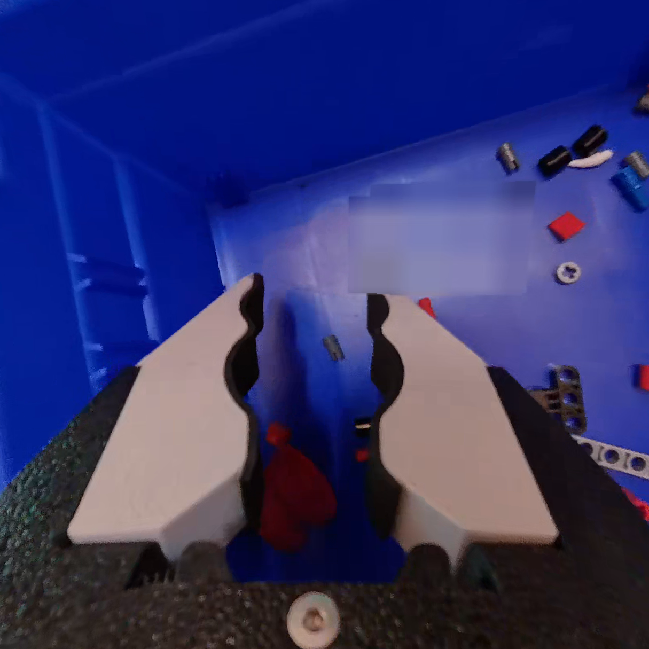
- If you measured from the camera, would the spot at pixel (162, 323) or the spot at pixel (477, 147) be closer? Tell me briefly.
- The spot at pixel (162, 323), it seems.
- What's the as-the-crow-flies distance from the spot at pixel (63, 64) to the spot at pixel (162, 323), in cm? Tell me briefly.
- ~7.1 cm
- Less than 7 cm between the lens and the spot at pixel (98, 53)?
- No
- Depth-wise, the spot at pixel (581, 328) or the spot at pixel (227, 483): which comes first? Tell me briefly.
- The nearer one is the spot at pixel (227, 483).
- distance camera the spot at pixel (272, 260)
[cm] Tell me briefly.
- That's 17.6 cm.
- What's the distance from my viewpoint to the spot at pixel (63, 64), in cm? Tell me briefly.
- I'd estimate 10.0 cm.
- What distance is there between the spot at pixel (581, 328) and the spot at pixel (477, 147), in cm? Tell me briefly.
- Straight line: 7.7 cm.
